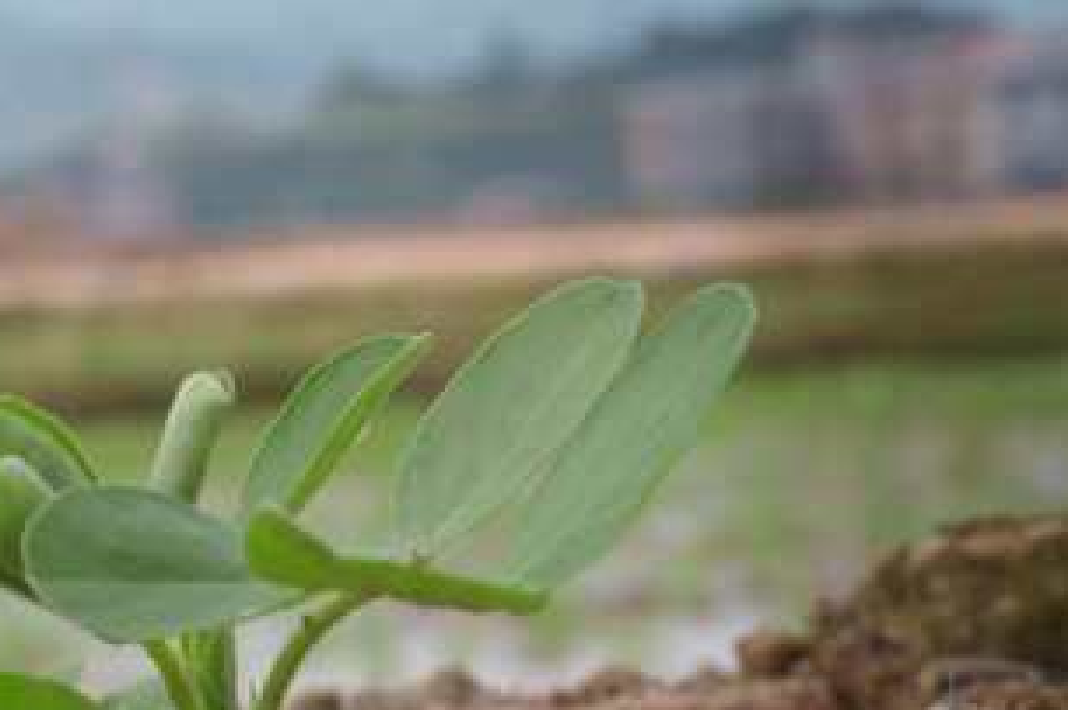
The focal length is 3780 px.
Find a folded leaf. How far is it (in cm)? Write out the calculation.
Location: (632, 438)
Edges: (523, 578), (740, 288)
Span in pixels = sqrt((740 - 523)**2 + (578 - 288)**2) = 362 px
Actual span ~ 4.5 cm
Depth = focal length * actual span / span in pixels = 3780 * 4.5 / 362 = 47.0 cm
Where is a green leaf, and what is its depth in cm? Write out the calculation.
Location: (369, 571)
Edges: (246, 543), (537, 610)
Span in pixels = sqrt((537 - 246)**2 + (610 - 543)**2) = 299 px
Actual span ~ 3.5 cm
Depth = focal length * actual span / span in pixels = 3780 * 3.5 / 299 = 44.2 cm
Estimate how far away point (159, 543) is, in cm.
46.2
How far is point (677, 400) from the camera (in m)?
0.47
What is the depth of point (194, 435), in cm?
49.9
